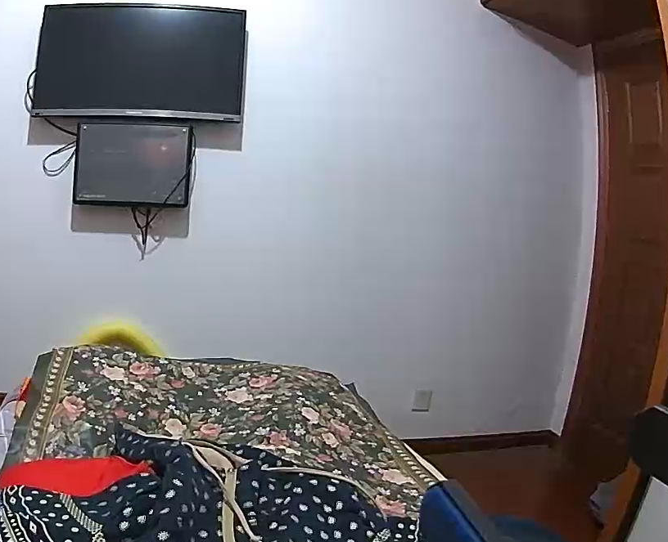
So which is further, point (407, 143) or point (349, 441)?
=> Point (407, 143)
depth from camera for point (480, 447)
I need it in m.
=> Approx. 2.26 m
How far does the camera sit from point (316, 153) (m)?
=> Approx. 1.86 m
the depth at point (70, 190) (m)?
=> Approx. 1.58 m
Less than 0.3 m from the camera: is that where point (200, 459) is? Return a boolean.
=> False
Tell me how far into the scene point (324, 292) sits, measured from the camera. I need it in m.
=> Approx. 1.92 m
